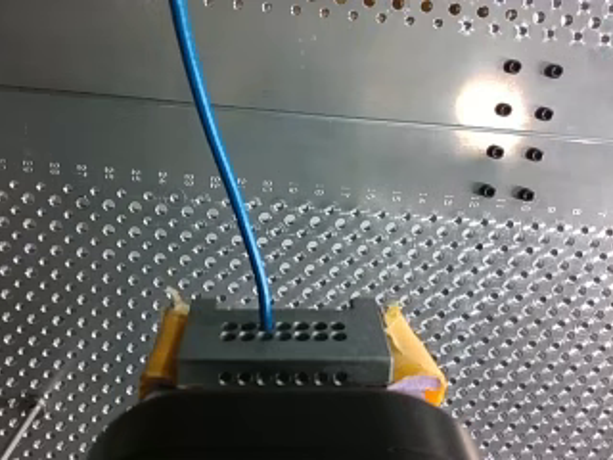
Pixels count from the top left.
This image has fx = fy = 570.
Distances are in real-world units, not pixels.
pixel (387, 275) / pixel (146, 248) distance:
194 millimetres
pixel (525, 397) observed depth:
507 millimetres
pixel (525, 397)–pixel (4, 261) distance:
447 millimetres
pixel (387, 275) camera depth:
468 millimetres
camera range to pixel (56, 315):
458 millimetres
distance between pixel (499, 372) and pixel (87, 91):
399 millimetres
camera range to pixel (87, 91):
412 millimetres
